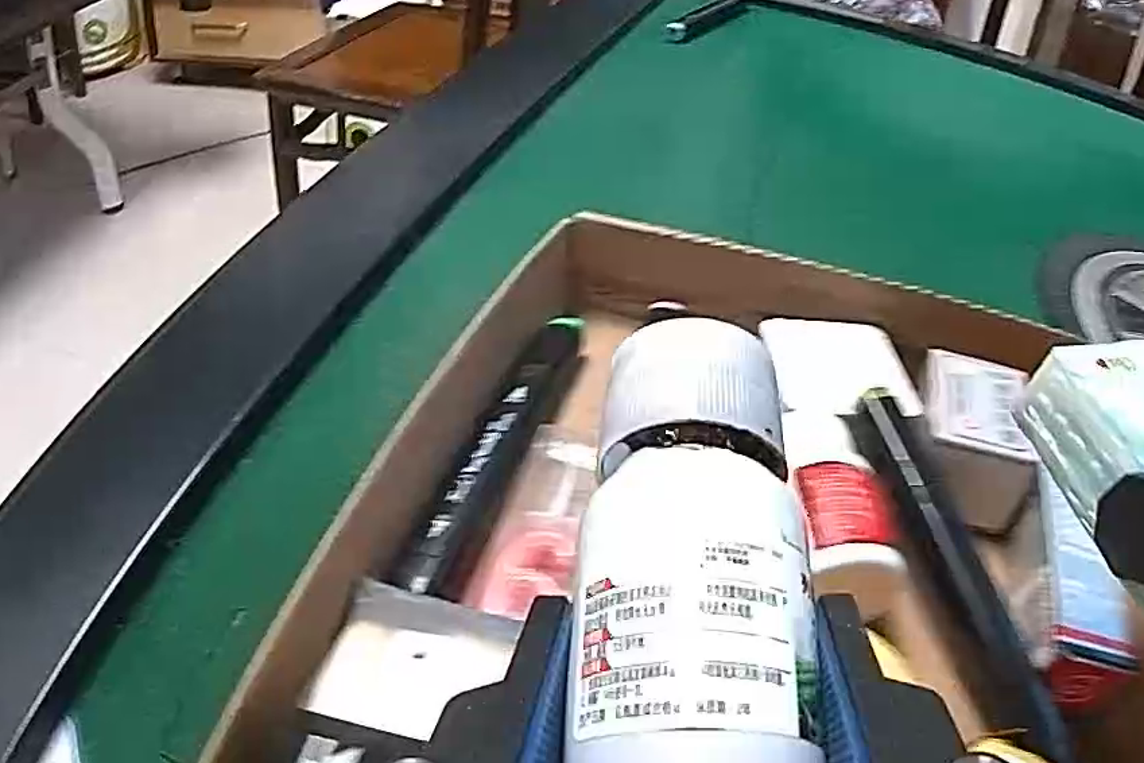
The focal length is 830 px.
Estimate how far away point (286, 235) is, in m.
0.309
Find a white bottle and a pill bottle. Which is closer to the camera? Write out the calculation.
White bottle: pixel (693, 752), depth ≈ 8.6 cm
Pill bottle: pixel (857, 557), depth ≈ 19.2 cm
Compare the depths: 8.6 < 19.2
Closer to the camera: white bottle
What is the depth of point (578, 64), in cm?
47.9
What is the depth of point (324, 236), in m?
0.311
